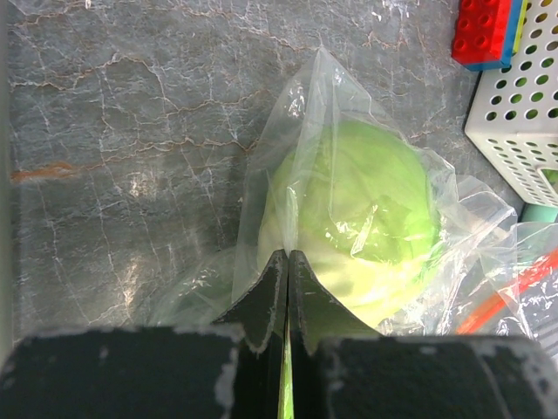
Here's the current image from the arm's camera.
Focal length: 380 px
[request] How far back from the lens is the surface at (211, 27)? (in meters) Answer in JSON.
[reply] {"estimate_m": 0.176}
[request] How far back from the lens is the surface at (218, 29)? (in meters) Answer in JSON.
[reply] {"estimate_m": 0.179}
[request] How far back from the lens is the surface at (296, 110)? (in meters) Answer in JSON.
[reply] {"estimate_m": 0.210}
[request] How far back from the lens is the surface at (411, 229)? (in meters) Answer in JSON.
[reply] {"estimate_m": 0.157}
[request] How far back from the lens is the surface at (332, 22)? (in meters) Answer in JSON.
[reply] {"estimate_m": 0.219}
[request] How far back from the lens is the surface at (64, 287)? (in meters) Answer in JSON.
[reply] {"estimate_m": 0.157}
